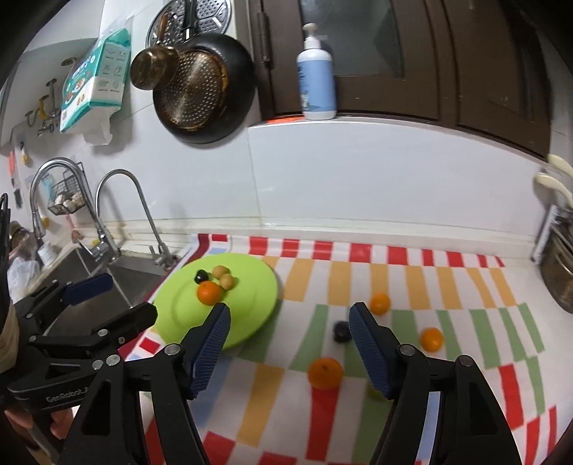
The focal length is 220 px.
> Which is the more distant of the surface at x=164, y=345 and the surface at x=248, y=133?
the surface at x=248, y=133
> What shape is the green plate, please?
Round and flat
> Quick one: the surface at x=208, y=300 or the surface at x=227, y=152, which is farther out from the camera?
the surface at x=227, y=152
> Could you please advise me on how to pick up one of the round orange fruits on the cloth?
Close the gripper gently around its sides so that it isn't squashed or sent rolling.
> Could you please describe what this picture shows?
A robot gripper reaches over a kitchen counter covered with a colourful checked cloth, where several round fruit-like items and a green plate sit near a sink, with pans hanging on the wall behind.
> At what distance from the camera does the large orange at x=325, y=372 appear?
20.5 centimeters
> Find the depth of the surface at x=385, y=214.
38.8 centimeters
